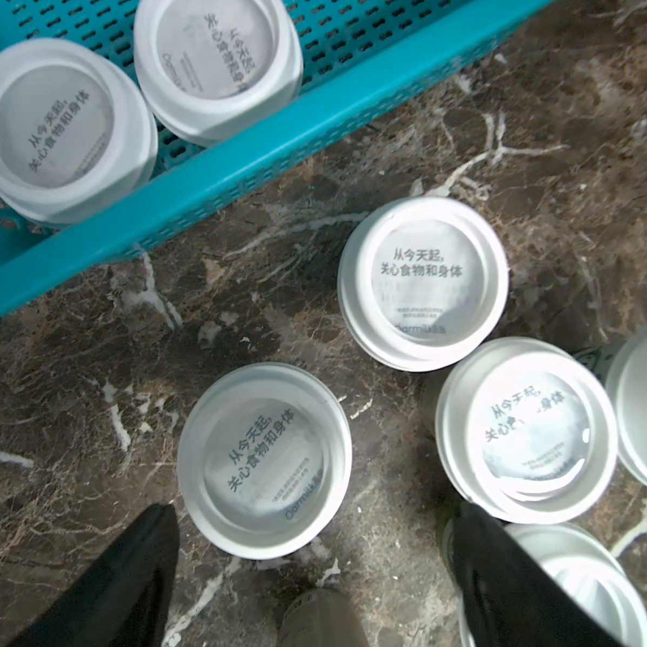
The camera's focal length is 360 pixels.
What lateral correction lines the TCP up with the turquoise basket seen at x=29, y=269 (mm)? Number only. Use signs: + is left.
Answer:
92
How far ahead along the tool axis is the turquoise basket seen at x=29, y=269 from the TCP (mm)? Number only.
Answer:
49
From the gripper's perspective, how far above or below its aim is the turquoise basket seen at x=29, y=269 (mm)? Number only. Use signs: + is up.
Answer:
47
